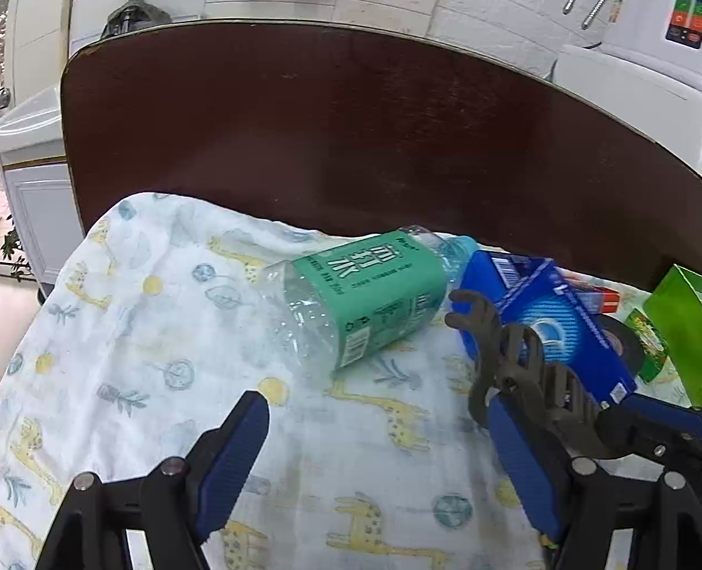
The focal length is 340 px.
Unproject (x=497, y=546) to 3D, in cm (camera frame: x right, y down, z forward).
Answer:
(6.6, 12.3, 11.5)

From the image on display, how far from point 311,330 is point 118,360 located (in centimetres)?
12.2

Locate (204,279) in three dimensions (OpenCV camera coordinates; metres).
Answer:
(-0.101, -0.005, 0.222)

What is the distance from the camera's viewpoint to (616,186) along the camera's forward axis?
207 mm

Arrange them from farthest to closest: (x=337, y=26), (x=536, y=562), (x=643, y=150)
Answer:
1. (x=643, y=150)
2. (x=337, y=26)
3. (x=536, y=562)

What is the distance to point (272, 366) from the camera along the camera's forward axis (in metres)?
0.18

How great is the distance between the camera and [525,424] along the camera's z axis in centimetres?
8.2

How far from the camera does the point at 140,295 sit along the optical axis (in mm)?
202

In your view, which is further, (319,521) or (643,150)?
(643,150)

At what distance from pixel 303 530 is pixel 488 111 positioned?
0.834 ft

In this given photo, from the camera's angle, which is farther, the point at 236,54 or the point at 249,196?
the point at 249,196

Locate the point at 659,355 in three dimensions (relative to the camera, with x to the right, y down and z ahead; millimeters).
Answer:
(266, 58, 201)

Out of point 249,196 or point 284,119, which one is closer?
point 284,119

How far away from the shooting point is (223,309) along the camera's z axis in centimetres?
20.5

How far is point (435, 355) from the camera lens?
200mm

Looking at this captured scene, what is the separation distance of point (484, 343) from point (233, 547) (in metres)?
0.14

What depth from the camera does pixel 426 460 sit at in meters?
0.15

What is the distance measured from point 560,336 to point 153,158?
0.29 m

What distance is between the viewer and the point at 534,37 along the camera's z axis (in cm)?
50.4

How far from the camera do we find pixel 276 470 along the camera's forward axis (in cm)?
13.8

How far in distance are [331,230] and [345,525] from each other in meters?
0.20

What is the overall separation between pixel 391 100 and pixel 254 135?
92mm

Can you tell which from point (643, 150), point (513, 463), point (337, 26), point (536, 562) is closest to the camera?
point (513, 463)
